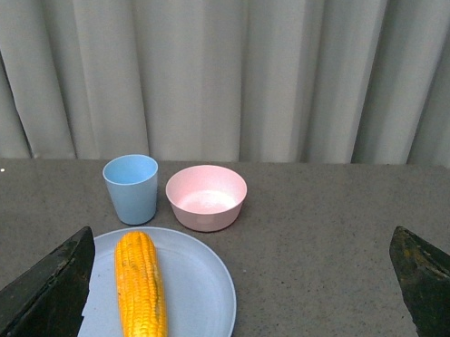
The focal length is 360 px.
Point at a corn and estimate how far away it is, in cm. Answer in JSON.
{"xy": [140, 293], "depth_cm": 37.1}
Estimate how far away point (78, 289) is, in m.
0.087
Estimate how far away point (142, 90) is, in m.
0.631
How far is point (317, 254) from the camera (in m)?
0.478
